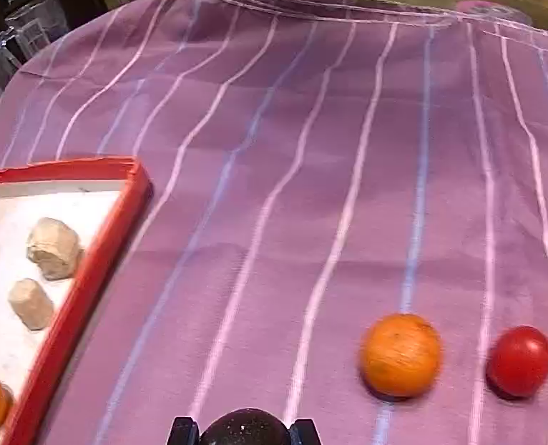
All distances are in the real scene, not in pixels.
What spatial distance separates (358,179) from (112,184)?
177 mm

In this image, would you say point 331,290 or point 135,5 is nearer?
point 331,290

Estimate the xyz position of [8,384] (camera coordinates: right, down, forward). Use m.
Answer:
(-0.160, 0.091, 0.216)

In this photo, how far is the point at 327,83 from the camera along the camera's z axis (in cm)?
37.0

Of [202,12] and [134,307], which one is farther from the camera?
[202,12]

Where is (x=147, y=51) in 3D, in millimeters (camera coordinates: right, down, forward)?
(-131, -191, 442)

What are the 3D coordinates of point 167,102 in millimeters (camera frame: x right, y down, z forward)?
(-88, -106, 362)

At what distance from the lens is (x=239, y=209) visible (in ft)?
0.893

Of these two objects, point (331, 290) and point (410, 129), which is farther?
point (410, 129)

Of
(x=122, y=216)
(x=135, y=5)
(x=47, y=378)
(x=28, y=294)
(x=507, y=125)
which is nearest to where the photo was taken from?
(x=47, y=378)

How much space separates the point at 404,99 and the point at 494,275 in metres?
0.179

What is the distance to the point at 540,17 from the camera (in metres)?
0.467

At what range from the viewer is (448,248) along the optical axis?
230 millimetres

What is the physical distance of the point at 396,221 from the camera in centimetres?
24.7

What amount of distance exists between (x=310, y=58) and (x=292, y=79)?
0.050m

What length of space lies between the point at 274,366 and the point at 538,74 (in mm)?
368

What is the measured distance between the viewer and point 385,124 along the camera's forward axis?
318 mm

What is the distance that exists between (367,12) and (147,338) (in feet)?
1.363

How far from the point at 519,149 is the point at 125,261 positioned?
275 mm

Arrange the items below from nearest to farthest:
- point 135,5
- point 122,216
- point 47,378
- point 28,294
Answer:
point 47,378 → point 28,294 → point 122,216 → point 135,5

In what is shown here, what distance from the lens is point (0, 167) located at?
0.380m

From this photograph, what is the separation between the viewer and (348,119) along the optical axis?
32.9 centimetres

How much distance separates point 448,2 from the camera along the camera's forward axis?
1.631 ft
